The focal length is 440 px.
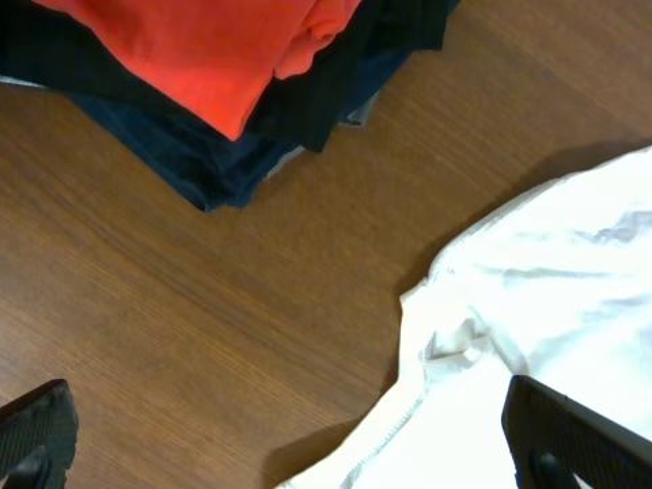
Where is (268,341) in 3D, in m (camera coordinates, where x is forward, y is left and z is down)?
(0.279, 0.037, 0.062)

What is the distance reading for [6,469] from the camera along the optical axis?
2.73 inches

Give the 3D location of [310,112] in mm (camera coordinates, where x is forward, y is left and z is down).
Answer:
(236, 9, -71)

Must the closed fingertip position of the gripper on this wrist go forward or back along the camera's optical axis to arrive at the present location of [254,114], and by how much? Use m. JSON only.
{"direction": "forward", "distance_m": 0.133}

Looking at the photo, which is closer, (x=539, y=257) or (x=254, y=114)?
(x=254, y=114)

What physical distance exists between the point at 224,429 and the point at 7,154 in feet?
0.72

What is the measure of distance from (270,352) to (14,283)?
16.3cm

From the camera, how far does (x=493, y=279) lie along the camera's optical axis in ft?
1.00

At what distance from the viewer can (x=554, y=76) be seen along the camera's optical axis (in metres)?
0.32

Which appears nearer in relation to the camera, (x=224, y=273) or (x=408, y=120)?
(x=224, y=273)

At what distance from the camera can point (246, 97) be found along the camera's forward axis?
0.683 feet

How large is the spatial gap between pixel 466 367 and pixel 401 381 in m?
0.04

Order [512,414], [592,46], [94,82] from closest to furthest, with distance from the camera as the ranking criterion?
[512,414], [94,82], [592,46]

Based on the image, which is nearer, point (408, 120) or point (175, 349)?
point (175, 349)

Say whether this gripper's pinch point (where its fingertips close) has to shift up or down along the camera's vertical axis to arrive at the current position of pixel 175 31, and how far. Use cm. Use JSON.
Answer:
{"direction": "up", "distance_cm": 13.2}

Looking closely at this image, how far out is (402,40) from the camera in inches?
10.21

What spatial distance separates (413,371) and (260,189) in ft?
0.51

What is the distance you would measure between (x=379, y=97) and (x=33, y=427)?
0.903ft

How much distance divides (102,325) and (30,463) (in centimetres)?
20.3

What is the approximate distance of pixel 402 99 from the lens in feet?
0.99

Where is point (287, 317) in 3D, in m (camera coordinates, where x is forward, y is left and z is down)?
(0.282, 0.025, 0.047)

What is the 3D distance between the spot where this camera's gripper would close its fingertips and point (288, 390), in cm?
19.5

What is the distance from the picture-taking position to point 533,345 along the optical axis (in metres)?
0.31

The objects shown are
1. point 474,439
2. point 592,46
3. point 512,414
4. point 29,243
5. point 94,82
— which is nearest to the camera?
point 512,414

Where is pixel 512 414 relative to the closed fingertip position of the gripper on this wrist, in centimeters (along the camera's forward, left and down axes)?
(0.1, -4.7, 0.2)

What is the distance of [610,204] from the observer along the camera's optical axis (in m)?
0.32

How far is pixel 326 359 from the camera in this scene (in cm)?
28.5
